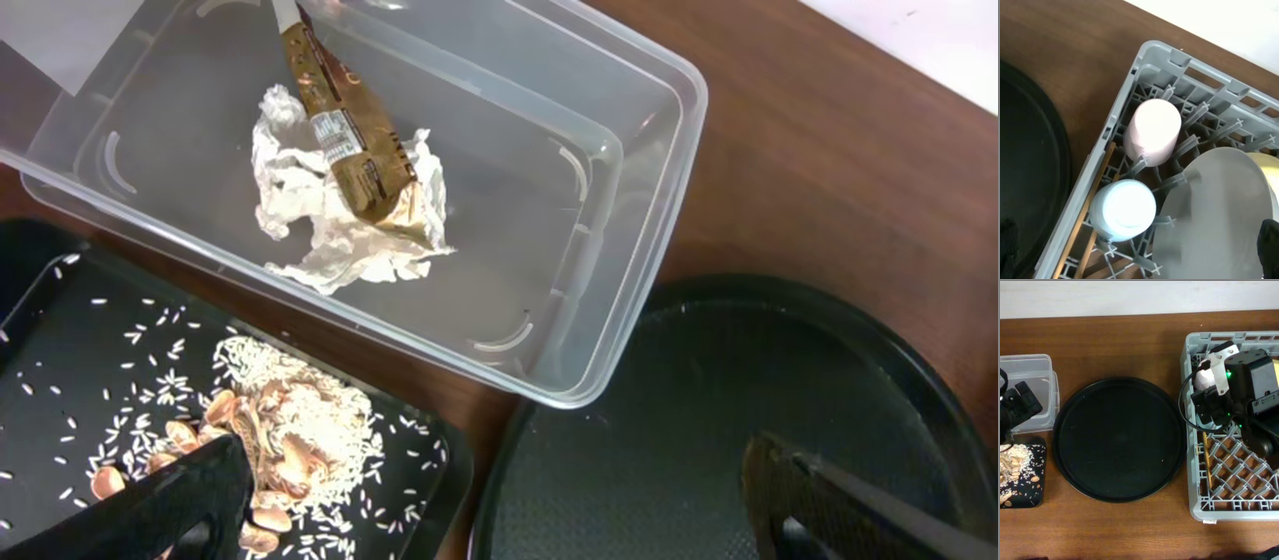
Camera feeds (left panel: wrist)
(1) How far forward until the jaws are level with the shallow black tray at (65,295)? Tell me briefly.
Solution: Around 17.2 cm to go.
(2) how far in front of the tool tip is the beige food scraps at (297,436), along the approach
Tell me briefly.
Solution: Estimated 14.0 cm.
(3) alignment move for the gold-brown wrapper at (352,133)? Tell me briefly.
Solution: Jog 8.1 cm left and 2.4 cm up.
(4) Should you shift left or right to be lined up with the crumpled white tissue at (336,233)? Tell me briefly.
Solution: Left, that's it.
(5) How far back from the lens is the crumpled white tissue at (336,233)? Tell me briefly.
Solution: The crumpled white tissue at (336,233) sits about 26.6 cm away.
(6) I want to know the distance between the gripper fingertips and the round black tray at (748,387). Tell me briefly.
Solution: Close to 30.1 cm.
